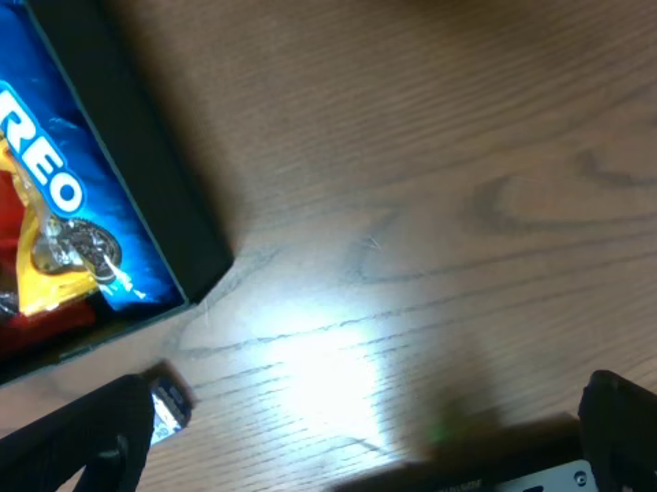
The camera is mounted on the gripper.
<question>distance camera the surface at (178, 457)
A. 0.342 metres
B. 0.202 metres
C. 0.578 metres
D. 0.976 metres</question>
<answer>A.</answer>
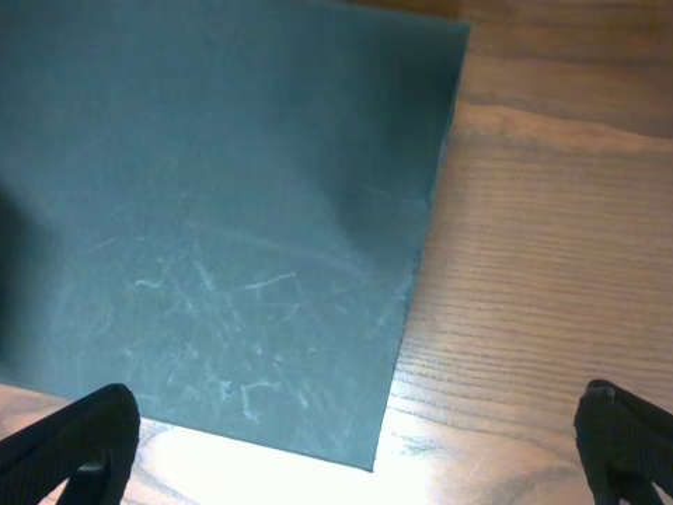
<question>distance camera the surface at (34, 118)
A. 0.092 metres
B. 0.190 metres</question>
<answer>B.</answer>
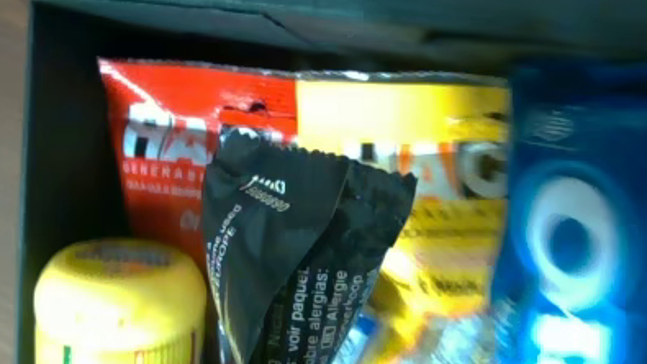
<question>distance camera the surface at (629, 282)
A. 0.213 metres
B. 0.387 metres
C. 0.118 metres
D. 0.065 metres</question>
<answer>C.</answer>
